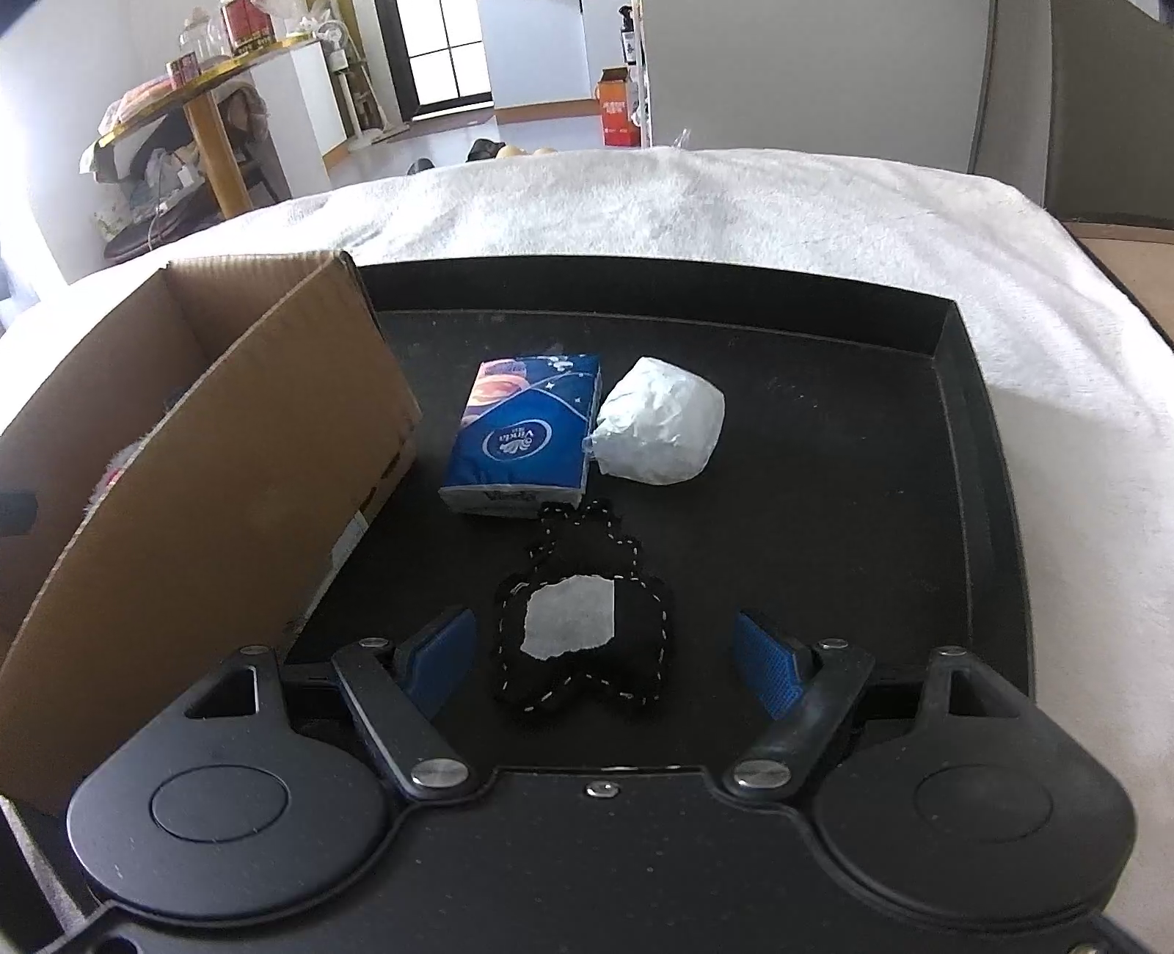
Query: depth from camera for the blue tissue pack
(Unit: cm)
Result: Approximately 17.1cm.
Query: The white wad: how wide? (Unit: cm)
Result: Something like 3.9cm.
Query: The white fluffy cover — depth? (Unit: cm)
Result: That's 31.9cm.
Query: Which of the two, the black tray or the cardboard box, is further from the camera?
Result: The black tray, it's more distant.
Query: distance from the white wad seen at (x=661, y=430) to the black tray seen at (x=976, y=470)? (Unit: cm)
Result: Close to 10.8cm.
